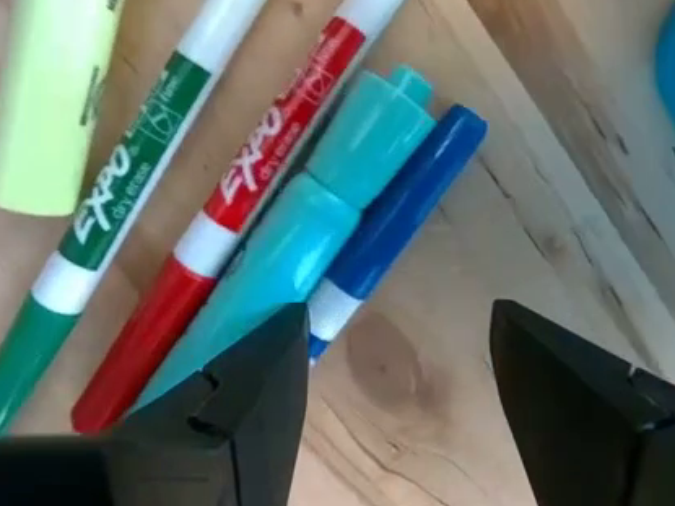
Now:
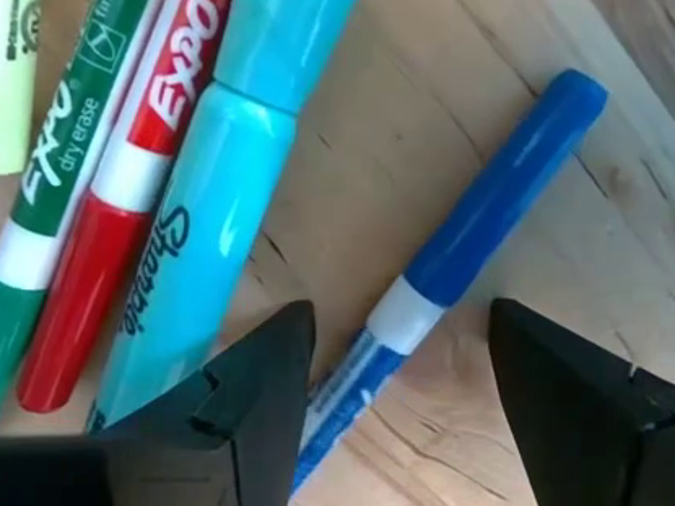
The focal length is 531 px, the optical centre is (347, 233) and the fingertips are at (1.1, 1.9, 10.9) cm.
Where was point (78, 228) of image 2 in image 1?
[154, 282]
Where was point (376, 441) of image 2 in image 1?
[346, 455]
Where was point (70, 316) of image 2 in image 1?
[134, 353]
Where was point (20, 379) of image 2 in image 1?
[77, 402]
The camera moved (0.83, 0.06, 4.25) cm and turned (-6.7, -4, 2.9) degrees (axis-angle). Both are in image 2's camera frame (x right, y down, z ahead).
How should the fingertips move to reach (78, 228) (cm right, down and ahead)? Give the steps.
Match in image 1: (154, 282)
Lens distortion: small
Without the rotation = (154, 282) rotated by (6.7, 4, -2.9) degrees = (197, 228)
Parallax in x = 197 − 78 = 119 px
Pixels from centre = 197 − 347 = -150 px
Depth = (focal length × move right − pixels from centre × move ahead) / parallax = (531 × 0.83 − (-150) × 4.25) / 119 = (440.73 − (-637.5)) / 119 = 1078.23 / 119 = 9.1 cm
Right of the camera = (x − centre x) × depth / focal length = (78 − 347) × 9.1 / 531 = -4.6 cm
Down from the camera = (y − centre y) × depth / focal length = (228 − 233) × 9.1 / 531 = -0.1 cm
Offset = (right, down, depth) − fingertips = (-4.6, -0.1, 9.1) − (1.1, 1.9, 10.9) = (-5.7, -2.0, -1.8) cm
Would the fingertips close on that exact spot? no
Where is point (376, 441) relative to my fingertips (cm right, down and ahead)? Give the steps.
Match in image 1: (346, 455)
Lens distortion: small
Without the rotation = (346, 455) rotated by (6.7, 4, -2.9) degrees = (392, 385)
Parallax in y = 385 − 441 = -56 px
Pixels from centre = 385 − 233 = 152 px
Depth = (focal length × move down − pixels from centre × move ahead) / parallax = (531 × 0.06 − 152 × 4.25) / (-56) = (31.86 − 646) / (-56) = -614.14 / (-56) = 11.0 cm
Right of the camera = (x − centre x) × depth / focal length = (376 − 347) × 11.0 / 531 = 0.6 cm
Down from the camera = (y − centre y) × depth / focal length = (441 − 233) × 11.0 / 531 = 4.3 cm
Offset = (right, down, depth) − fingertips = (0.6, 4.3, 11.0) − (1.1, 1.9, 10.9) = (-0.5, 2.4, 0.1) cm
Would the fingertips close on that exact spot? no
